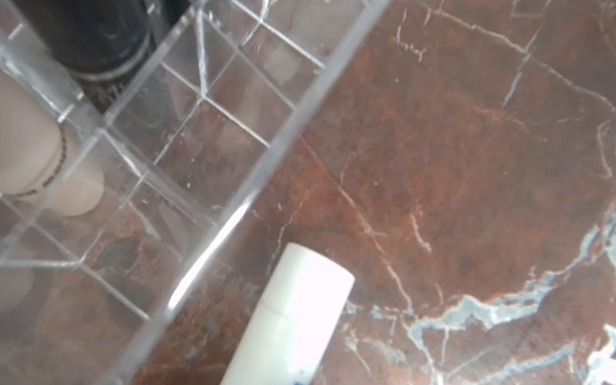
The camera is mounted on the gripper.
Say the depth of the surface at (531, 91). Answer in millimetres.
About 137 mm from the camera.
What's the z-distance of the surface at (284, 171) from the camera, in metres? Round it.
Depth: 0.11 m.
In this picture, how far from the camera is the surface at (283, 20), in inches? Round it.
I'd say 5 in.
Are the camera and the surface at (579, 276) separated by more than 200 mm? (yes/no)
no
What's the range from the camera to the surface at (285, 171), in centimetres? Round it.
Roughly 11 cm from the viewpoint.
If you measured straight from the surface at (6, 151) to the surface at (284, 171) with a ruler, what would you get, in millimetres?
72 mm
